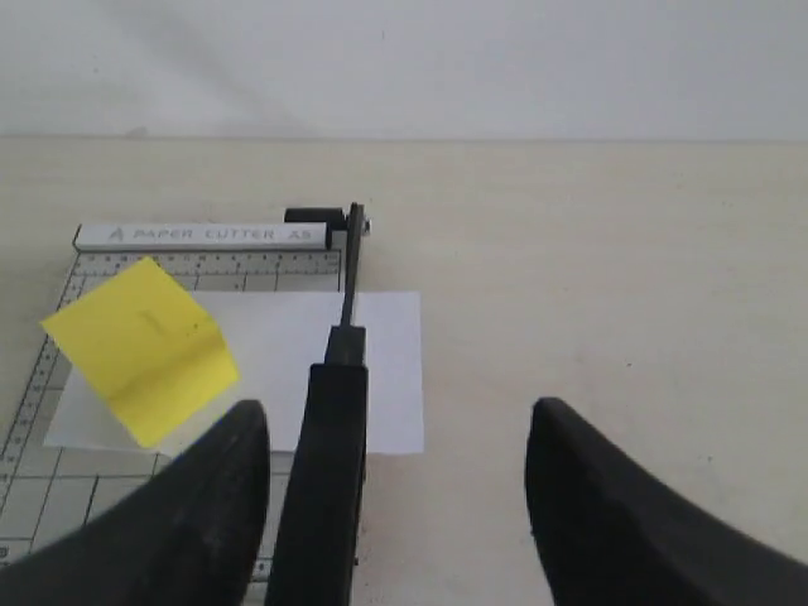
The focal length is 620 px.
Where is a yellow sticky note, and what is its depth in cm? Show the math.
Location: (147, 349)
Endpoints: (98, 286), (197, 411)
Size in the image = sqrt((197 - 98)**2 + (411 - 286)**2) = 159 px
Actual size ~ 8.4 cm
Distance from the camera = focal length * actual size / size in the image = 620 * 8.4 / 159 = 32.8 cm
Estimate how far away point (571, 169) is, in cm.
53.8
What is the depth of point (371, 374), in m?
0.408
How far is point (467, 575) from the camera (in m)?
0.331
